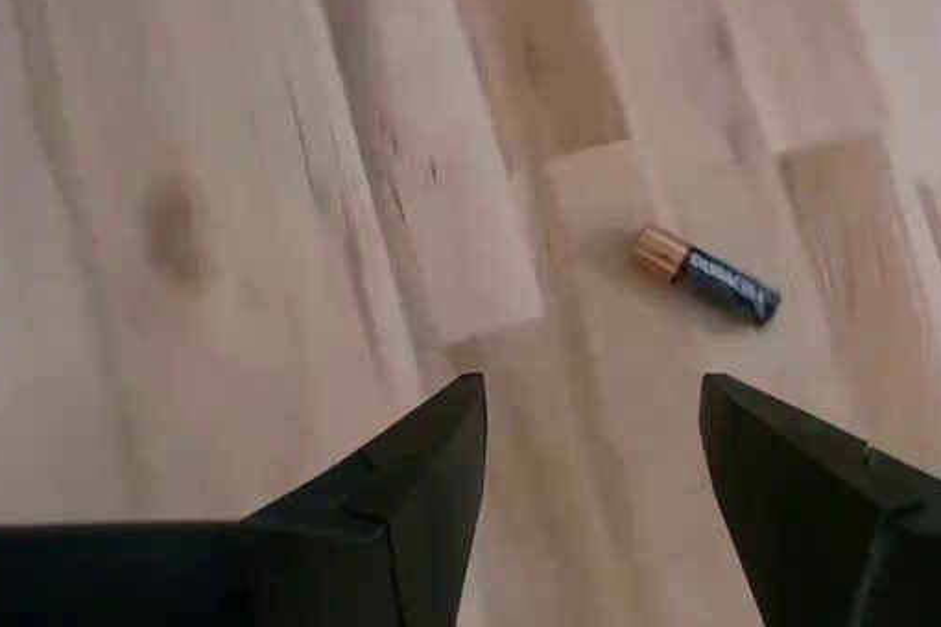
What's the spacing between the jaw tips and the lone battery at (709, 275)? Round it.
About 4 inches
